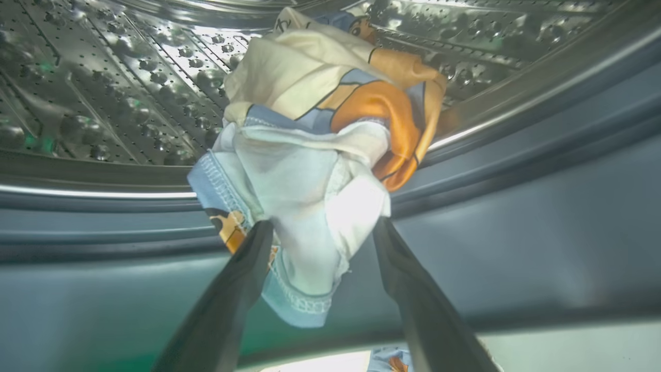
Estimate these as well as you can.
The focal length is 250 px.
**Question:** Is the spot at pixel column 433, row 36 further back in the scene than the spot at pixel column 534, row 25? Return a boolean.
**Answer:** true

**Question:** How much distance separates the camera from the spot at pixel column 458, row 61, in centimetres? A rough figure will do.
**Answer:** It's roughly 22 cm from the lens.

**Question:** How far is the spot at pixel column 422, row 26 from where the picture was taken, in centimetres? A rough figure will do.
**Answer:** The spot at pixel column 422, row 26 sits about 24 cm away.

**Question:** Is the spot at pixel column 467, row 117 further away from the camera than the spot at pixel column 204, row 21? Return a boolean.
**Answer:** false

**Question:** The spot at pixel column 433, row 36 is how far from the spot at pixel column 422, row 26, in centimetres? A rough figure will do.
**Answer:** Approximately 2 cm.

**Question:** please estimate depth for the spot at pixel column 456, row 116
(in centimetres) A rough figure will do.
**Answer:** Somewhere near 13 cm.

